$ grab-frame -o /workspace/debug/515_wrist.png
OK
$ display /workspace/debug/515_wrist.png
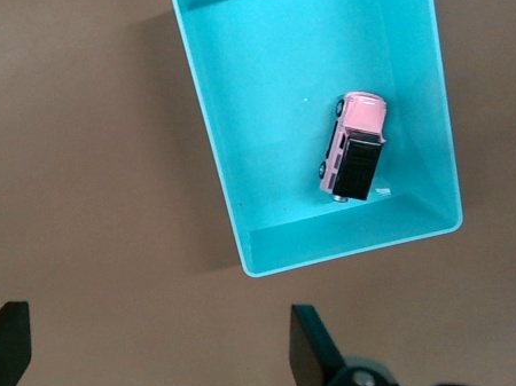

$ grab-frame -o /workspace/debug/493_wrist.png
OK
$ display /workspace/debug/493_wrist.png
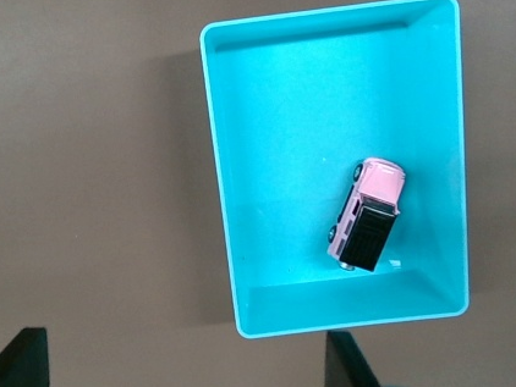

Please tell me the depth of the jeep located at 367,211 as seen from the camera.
499 millimetres
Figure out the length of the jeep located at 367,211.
126 millimetres
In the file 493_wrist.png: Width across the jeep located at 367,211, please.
54 millimetres
